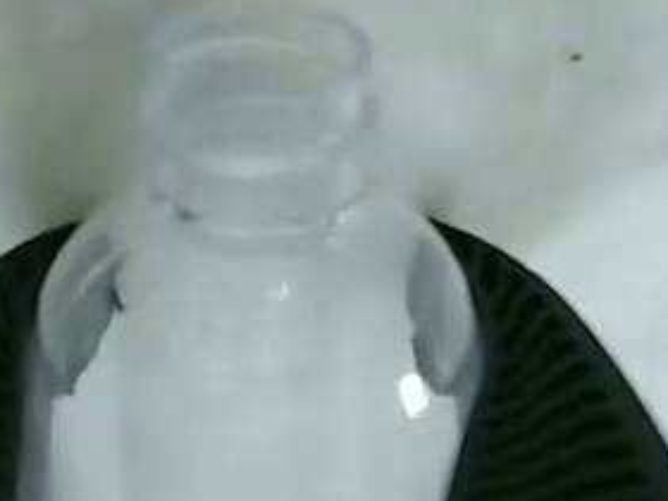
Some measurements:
Prompt: In three-dimensional space, how far apart are point (382, 20) and point (595, 468)?
Response: ~2.2 inches

Prompt: Estimate how far from the lens point (380, 56) is.
Response: I'd say 5.1 inches.

Prompt: Estimate the distance between the camera and point (595, 468).
Response: About 3.9 inches.

Prompt: what depth is point (554, 101) at
Response: I'd say 5.3 inches.

Prompt: Give the depth of point (41, 168) relative to the camera.
Response: 5.2 inches or so.

Prompt: What's the camera's distance to point (647, 227)?
Response: Depth: 5.8 inches.

